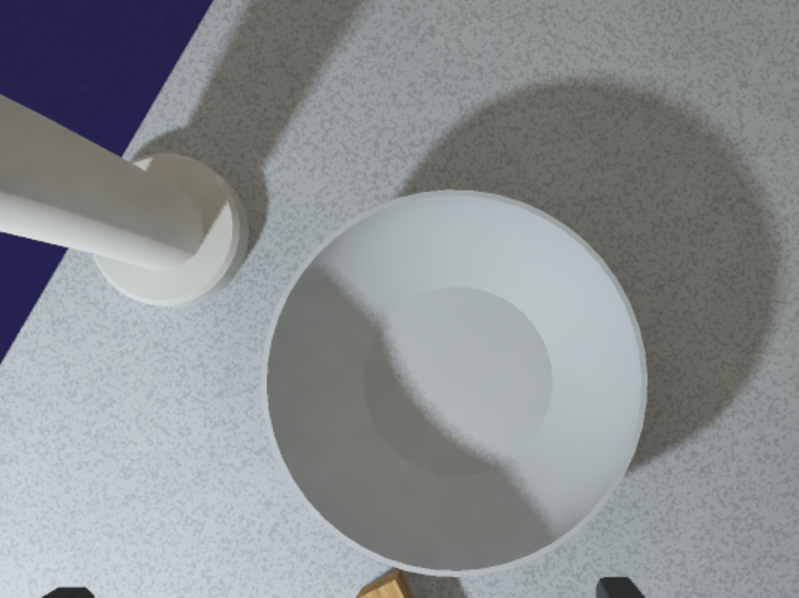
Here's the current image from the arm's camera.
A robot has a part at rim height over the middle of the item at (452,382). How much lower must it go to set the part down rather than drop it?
about 5.7cm
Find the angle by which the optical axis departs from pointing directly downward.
about 9 deg
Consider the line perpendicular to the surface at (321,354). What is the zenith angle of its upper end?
about 43 deg
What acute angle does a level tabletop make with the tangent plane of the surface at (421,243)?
about 45 deg
